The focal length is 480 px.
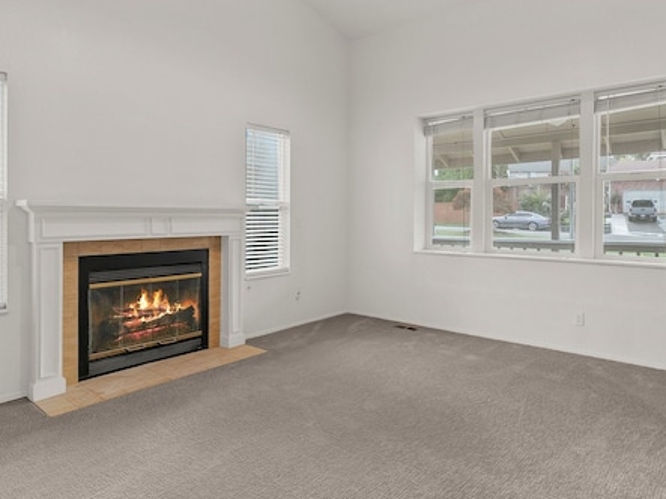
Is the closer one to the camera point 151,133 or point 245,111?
point 151,133

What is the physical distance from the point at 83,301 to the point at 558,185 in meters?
4.32

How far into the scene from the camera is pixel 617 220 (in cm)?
432

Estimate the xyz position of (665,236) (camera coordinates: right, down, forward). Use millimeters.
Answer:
(2818, -114, 4064)

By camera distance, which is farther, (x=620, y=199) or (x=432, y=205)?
(x=432, y=205)

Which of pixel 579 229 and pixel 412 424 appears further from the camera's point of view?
pixel 579 229

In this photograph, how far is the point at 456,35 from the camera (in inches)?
198

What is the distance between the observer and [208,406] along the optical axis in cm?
326

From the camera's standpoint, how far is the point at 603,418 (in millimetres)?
3063

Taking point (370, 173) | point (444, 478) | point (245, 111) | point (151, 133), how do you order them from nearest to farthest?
point (444, 478) < point (151, 133) < point (245, 111) < point (370, 173)

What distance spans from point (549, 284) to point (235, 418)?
3.16 metres

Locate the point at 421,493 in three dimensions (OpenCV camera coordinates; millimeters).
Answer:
(408, 1118, 2268)

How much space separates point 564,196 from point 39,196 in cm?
447

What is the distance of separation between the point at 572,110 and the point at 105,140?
4139mm

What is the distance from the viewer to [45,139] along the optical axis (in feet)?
11.2

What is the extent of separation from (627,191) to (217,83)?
12.7ft

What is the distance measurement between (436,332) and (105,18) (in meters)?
4.24

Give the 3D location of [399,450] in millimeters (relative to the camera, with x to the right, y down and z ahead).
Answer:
(360, 1086, 2672)

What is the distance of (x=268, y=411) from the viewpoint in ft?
10.5

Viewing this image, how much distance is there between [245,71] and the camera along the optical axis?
15.6 ft

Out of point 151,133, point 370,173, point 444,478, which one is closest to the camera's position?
point 444,478

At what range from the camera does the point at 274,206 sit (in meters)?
5.21

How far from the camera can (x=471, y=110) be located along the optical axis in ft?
16.7
